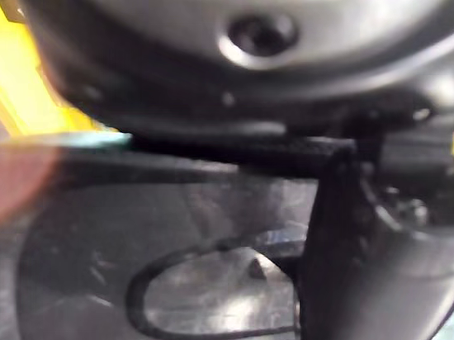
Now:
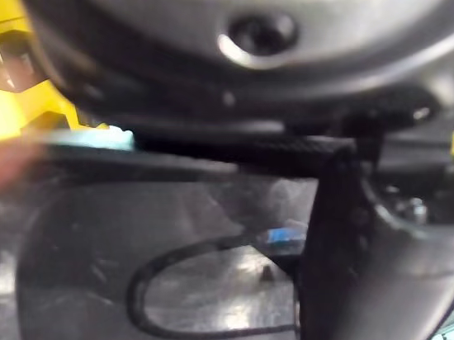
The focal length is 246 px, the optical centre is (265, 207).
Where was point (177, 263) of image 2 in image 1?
moved
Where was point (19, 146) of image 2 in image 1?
moved
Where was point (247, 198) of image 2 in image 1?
moved
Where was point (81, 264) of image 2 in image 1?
moved
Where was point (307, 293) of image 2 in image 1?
on the gripper
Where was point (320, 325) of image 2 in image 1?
on the gripper
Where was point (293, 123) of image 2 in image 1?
on the gripper
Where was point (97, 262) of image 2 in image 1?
moved
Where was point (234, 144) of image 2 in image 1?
on the gripper
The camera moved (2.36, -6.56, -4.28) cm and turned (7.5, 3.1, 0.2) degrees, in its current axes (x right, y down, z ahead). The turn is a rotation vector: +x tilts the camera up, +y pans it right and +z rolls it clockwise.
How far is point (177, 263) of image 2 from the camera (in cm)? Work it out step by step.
Same point in image 1: it moved, so can't triangulate
Depth ≈ 9.7 cm
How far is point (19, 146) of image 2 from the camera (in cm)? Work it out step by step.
Same point in image 1: it moved, so can't triangulate
Depth ≈ 6.5 cm
